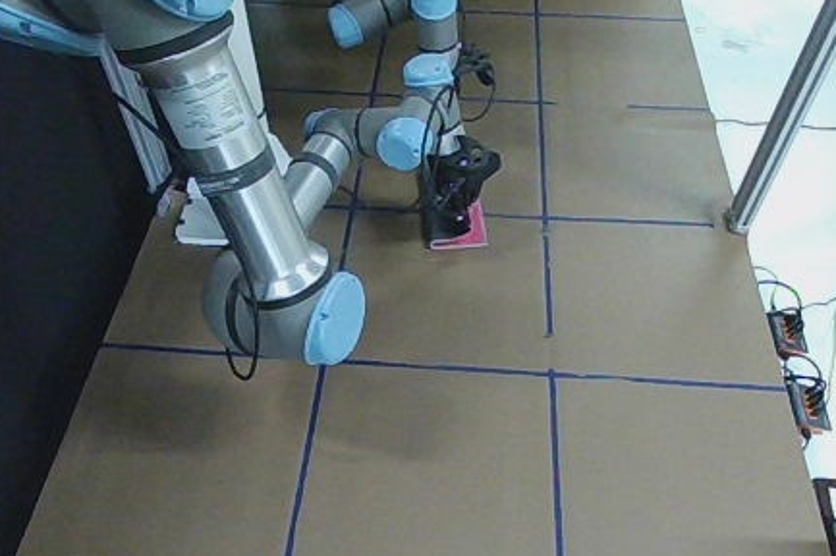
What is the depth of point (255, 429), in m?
1.166
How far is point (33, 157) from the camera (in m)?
1.146
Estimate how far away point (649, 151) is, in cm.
158.6
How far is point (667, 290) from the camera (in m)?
1.347
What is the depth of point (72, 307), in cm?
135.4
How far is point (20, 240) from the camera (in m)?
1.135
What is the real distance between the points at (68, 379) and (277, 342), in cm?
66.2
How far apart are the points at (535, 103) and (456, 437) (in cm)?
94.6
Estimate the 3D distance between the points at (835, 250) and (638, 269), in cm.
51.5
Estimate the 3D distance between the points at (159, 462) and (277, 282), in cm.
46.8
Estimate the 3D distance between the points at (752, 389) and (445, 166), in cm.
65.1
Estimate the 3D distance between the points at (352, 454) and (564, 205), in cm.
72.0
